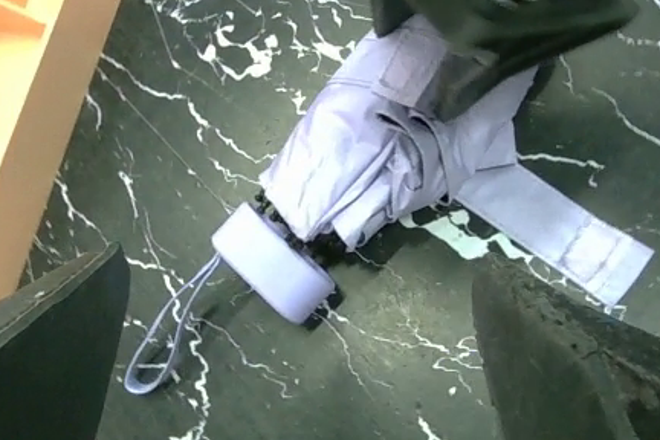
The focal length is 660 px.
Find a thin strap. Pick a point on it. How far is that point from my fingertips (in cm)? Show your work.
Where the fingertips would meet: pixel (294, 263), depth ≈ 14.9 cm
Thin strap: pixel (138, 385), depth ≈ 30.2 cm
Ahead = object depth - fingertip depth = 30.2 - 14.9 = 15.3 cm
Right of the fingertips ≈ -7.4 cm
Down from the fingertips ≈ 7.5 cm
Distance = sqrt(ahead^2 + right^2 + down^2) = sqrt(15.3^2 + (-7.4)^2 + 7.5^2) = 18.6 cm
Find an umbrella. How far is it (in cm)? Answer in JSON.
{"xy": [376, 162], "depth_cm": 26.2}
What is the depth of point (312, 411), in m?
0.281
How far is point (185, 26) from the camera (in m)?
0.360
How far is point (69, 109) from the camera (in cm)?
35.2
